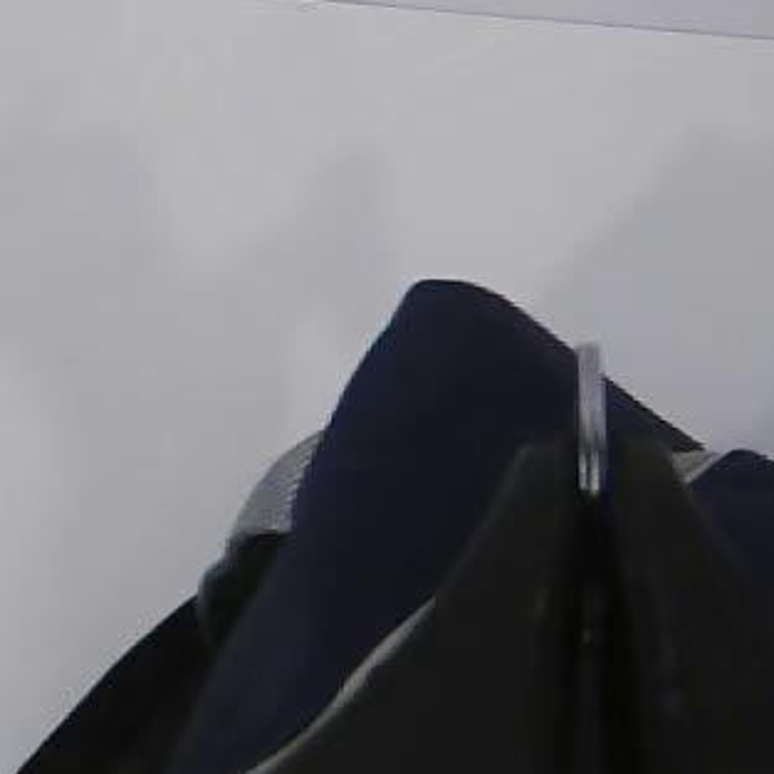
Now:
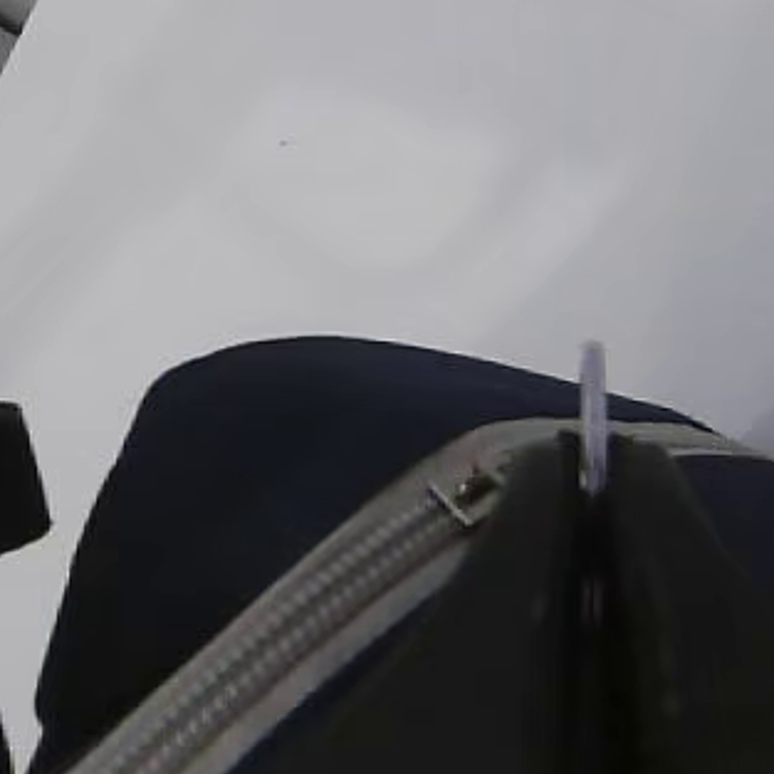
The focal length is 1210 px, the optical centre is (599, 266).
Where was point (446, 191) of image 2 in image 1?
[279, 315]
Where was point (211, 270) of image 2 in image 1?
[22, 362]
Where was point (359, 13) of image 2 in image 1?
[209, 148]
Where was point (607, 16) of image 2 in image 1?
[445, 185]
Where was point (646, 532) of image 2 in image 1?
on the gripper
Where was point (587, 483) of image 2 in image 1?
on the gripper
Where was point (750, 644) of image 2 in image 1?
on the gripper
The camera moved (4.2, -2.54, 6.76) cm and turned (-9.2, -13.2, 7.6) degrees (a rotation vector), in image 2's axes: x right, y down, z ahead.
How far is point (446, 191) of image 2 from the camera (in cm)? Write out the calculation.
In image 1: (279, 315)
Lens distortion: small
Without the rotation = (279, 315) rotated by (9.2, 13.2, -7.6) degrees = (560, 144)
Shift in x = 560 - 446 = 114 px
Pixels from centre = 560 - 599 = -39 px
Depth = (focal length · move right - pixels from centre · move ahead) / shift = (1210 · 4.2 - (-39) · 6.76) / 114 = (5082 - (-263.64)) / 114 = 5345.64 / 114 = 46.9 cm
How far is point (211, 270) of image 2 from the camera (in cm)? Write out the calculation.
In image 1: (22, 362)
Lens distortion: small
Without the rotation = (22, 362) rotated by (9.2, 13.2, -7.6) degrees = (340, 219)
Shift in x = 340 - 211 = 129 px
Pixels from centre = 340 - 599 = -259 px
Depth = (focal length · move right - pixels from centre · move ahead) / shift = (1210 · 4.2 - (-259) · 6.76) / 129 = (5082 - (-1750.84)) / 129 = 6832.84 / 129 = 53.0 cm
